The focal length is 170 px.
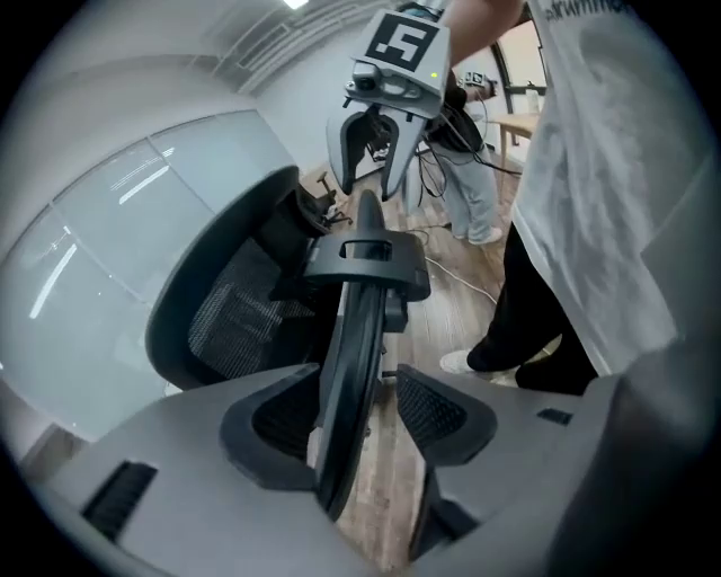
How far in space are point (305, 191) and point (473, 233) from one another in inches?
63.81

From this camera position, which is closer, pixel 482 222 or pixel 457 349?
pixel 457 349

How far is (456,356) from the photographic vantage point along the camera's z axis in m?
0.736

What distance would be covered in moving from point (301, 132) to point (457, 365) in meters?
3.714

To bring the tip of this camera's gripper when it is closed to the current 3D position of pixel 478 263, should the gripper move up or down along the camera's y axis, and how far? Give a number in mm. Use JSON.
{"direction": "up", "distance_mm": 205}

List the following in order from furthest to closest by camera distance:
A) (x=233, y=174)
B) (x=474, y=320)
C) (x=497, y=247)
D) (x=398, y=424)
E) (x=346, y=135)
(x=233, y=174) → (x=497, y=247) → (x=474, y=320) → (x=398, y=424) → (x=346, y=135)

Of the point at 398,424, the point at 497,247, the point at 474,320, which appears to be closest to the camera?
the point at 398,424

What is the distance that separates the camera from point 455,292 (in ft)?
3.146

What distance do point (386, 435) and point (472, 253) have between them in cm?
123.1

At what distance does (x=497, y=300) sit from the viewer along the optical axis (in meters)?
0.814

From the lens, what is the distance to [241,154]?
1576mm

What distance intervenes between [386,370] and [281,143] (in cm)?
361.5

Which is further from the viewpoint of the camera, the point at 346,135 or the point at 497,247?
the point at 497,247

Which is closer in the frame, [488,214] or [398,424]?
[398,424]

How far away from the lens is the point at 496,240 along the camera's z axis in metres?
1.017

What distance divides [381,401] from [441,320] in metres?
0.554

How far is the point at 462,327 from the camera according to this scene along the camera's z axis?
0.832 m

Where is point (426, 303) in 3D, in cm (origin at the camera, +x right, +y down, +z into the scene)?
(40.5, 11.0, 100.5)

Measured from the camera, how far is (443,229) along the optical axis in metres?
1.295

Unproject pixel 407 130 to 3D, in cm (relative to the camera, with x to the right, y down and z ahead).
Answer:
(5.1, -17.1, 14.4)

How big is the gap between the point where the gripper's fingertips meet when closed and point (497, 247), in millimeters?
1331

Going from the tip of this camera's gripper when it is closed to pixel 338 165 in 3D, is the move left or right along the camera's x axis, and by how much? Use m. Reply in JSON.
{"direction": "left", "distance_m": 0.035}

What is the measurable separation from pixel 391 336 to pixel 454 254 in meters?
0.732

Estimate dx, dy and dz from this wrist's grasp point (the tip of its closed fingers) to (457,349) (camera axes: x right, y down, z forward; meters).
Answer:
(0.496, 0.279, 0.670)

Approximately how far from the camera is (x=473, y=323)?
81.3 centimetres

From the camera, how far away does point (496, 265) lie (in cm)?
92.5

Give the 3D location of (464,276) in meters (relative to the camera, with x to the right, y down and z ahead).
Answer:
(0.665, -0.060, 0.988)
